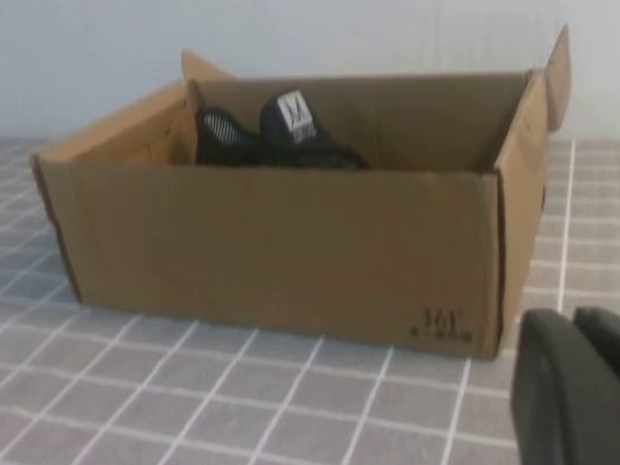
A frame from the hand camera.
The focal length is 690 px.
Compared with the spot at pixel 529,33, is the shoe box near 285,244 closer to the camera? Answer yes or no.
Yes.
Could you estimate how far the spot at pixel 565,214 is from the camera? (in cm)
58.2 cm.
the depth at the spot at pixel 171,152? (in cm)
62.2 cm.
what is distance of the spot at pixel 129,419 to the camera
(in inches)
16.0 in.
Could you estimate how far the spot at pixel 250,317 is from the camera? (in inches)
18.7 in.
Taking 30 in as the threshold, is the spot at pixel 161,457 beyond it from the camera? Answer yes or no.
No.
